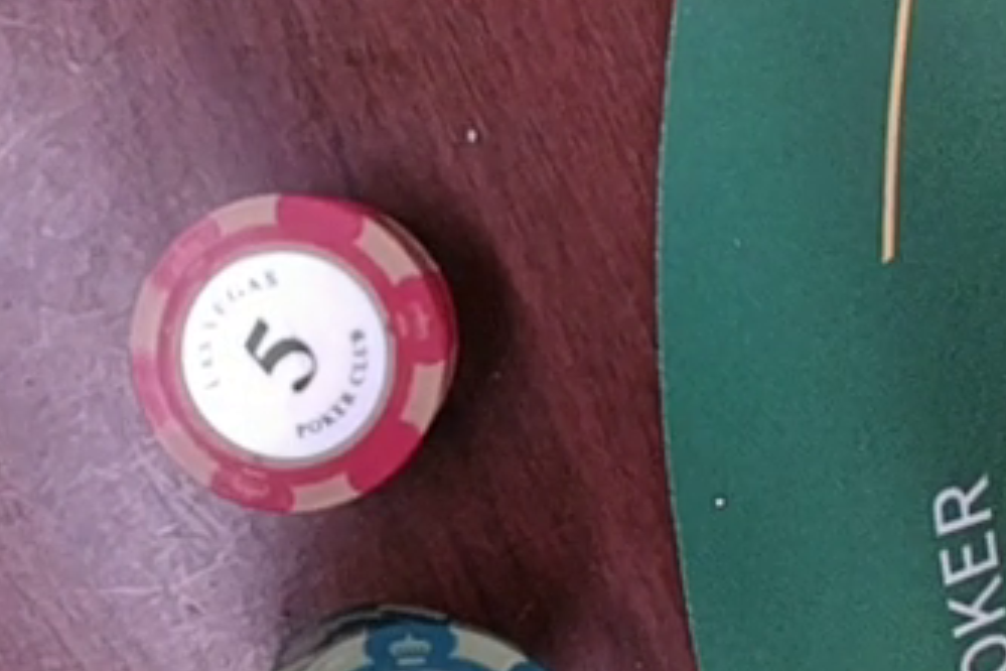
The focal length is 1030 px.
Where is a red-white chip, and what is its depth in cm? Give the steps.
Pixel: (294, 333)
Edge pixels: (134, 336), (453, 371)
Span in the image = sqrt((453 - 134)^2 + (371 - 336)^2) = 321 px
Physical span ≈ 4.0 cm
Distance = focal length * physical span / span in the image = 1030 * 4.0 / 321 = 12.8 cm
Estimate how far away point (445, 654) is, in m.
0.120
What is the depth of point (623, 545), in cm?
15.2
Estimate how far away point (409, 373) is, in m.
0.124
